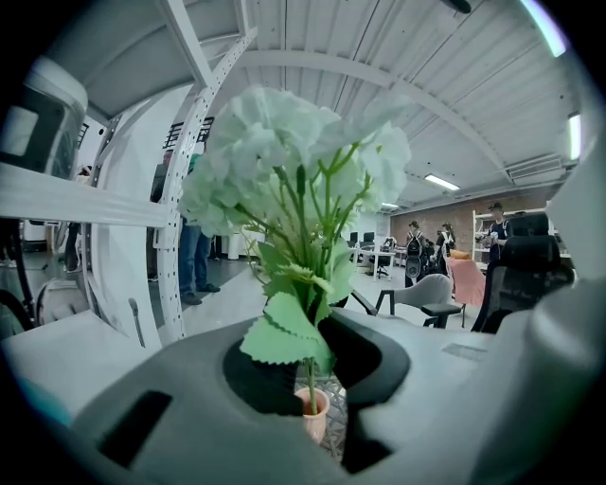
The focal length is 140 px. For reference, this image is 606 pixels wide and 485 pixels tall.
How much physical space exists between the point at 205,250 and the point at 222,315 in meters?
0.756

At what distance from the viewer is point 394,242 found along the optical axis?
388.5cm

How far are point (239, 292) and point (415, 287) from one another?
7.520 feet

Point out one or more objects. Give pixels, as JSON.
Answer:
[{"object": "flowers", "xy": [294, 180]}]

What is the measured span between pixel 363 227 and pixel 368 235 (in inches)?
20.31

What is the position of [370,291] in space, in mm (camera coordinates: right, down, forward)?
(1283, 1020, 2648)

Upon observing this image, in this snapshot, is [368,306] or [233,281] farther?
[233,281]

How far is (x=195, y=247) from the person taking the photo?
3.814 ft

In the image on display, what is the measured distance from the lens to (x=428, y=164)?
251.2 centimetres

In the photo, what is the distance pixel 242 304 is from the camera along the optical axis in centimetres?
175.7

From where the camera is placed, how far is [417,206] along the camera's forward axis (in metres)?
4.587

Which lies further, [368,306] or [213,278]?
[213,278]

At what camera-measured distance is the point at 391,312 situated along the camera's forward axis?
3.283 feet

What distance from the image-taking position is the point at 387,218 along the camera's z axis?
15.587ft

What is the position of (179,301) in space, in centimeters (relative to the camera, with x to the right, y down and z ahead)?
(-33.8, 16.2, 28.8)

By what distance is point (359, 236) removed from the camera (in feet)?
14.400

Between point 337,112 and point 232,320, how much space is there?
3.111 metres

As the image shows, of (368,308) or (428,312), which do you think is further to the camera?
(368,308)
